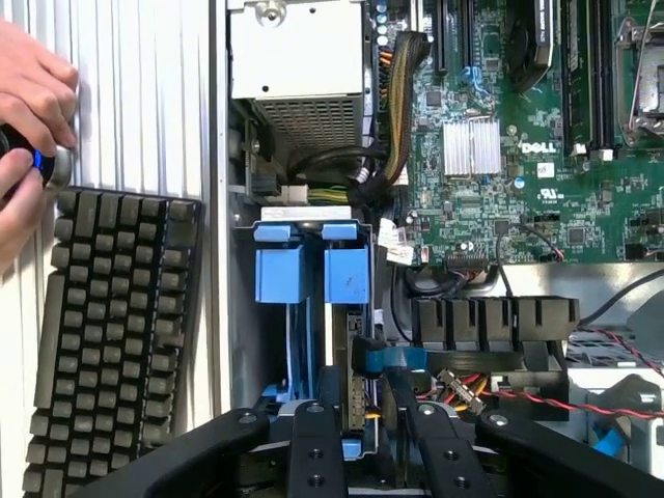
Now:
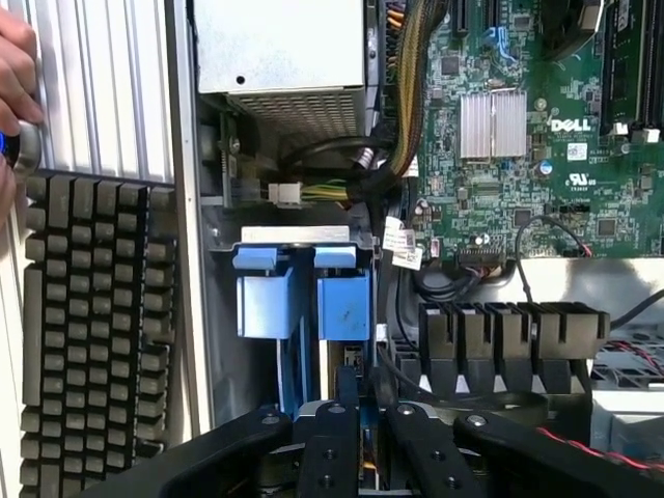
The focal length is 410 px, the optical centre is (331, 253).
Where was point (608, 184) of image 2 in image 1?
[574, 197]
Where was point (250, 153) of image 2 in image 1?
[267, 157]
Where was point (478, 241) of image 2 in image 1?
[463, 246]
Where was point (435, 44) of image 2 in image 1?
[420, 81]
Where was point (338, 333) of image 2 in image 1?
[342, 296]
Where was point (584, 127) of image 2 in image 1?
[550, 149]
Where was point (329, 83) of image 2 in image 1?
[335, 91]
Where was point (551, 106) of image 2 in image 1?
[521, 131]
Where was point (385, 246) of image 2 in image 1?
[380, 243]
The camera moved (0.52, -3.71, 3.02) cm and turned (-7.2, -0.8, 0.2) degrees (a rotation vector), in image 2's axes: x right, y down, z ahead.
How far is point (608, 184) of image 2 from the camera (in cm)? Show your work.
Same point in image 1: (574, 197)
Lens distortion: small
Without the rotation = (574, 197) rotated by (7.2, 0.8, -0.2) degrees = (588, 142)
Shift in y = 142 - 184 = -42 px
Pixels from centre = 142 - 253 = -111 px
Depth = (focal length × move down - pixels from centre × move ahead) / shift = (410 × (-3.71) - (-111) × 3.02) / (-42) = (-1521.1 - (-335.22)) / (-42) = -1185.88 / (-42) = 28.2 cm
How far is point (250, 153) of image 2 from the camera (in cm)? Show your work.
Same point in image 1: (267, 157)
Lens distortion: small
Without the rotation = (267, 157) rotated by (7.2, 0.8, -0.2) degrees = (270, 101)
Shift in y = 101 - 153 = -52 px
Pixels from centre = 101 - 253 = -152 px
Depth = (focal length × move down - pixels from centre × move ahead) / shift = (410 × (-3.71) - (-152) × 3.02) / (-52) = (-1521.1 - (-459.04)) / (-52) = -1062.06 / (-52) = 20.4 cm
